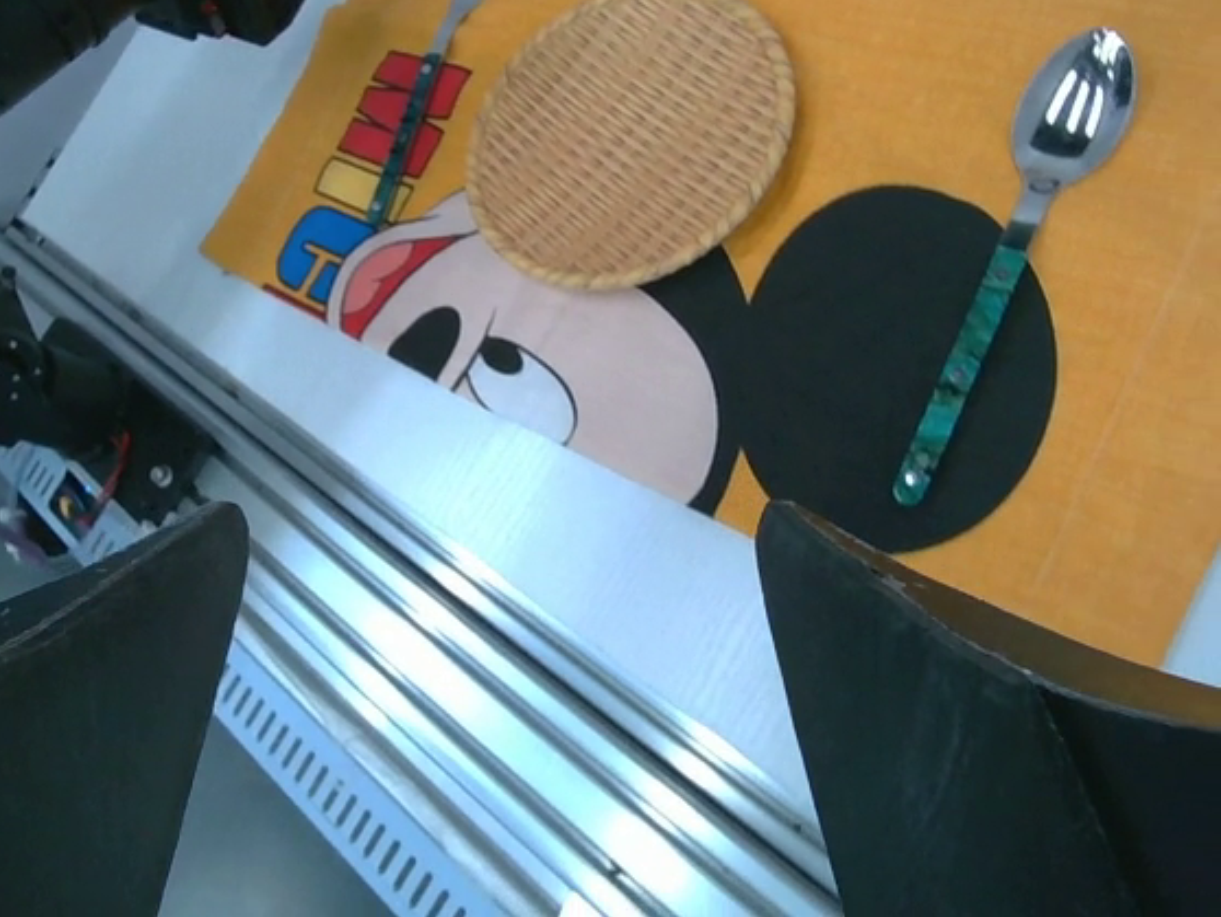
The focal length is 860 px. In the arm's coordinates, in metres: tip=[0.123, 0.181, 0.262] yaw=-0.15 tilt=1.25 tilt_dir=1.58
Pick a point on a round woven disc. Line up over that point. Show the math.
Round woven disc: pixel (631, 136)
Spot straight below the gripper: (756, 629)
Gap right in the picture ≈ -0.043 m
Gap up in the picture ≈ 0.260 m
Picture right, in the arm's axes = (cos(yaw), sin(yaw)) = (cos(-0.15), sin(-0.15)) = (0.989, -0.149)
Picture up, in the arm's axes = (-sin(yaw), cos(yaw)) = (0.149, 0.989)
Move = gap right × picture right + gap up × picture up = -0.043 × (0.989, -0.149) + 0.260 × (0.149, 0.989) = (-0.004, 0.264) m
Goal = tip + move = (0.123, 0.181) + (-0.004, 0.264) = (0.119, 0.445) m
Distance to move = √((-0.004)² + 0.264²) = 0.264 m
Lined up before moving (within 0.02 m)? 0.264 ≥ 0.02, so no
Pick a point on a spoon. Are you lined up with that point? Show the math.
Spoon: pixel (1077, 103)
Spot straight below the gripper: (756, 629)
Gap right in the picture ≈ 0.153 m
Gap up in the picture ≈ 0.203 m
Picture right, in the arm's axes = (cos(yaw), sin(yaw)) = (cos(-0.15), sin(-0.15)) = (0.989, -0.149)
Picture up, in the arm's axes = (-sin(yaw), cos(yaw)) = (0.149, 0.989)
Move = gap right × picture right + gap up × picture up = 0.153 × (0.989, -0.149) + 0.203 × (0.149, 0.989) = (0.182, 0.178) m
Goal = tip + move = (0.123, 0.181) + (0.182, 0.178) = (0.305, 0.359) m
Distance to move = √(0.182² + 0.178²) = 0.255 m
Lined up (within 0.02 m)? 0.255 ≥ 0.02, so no
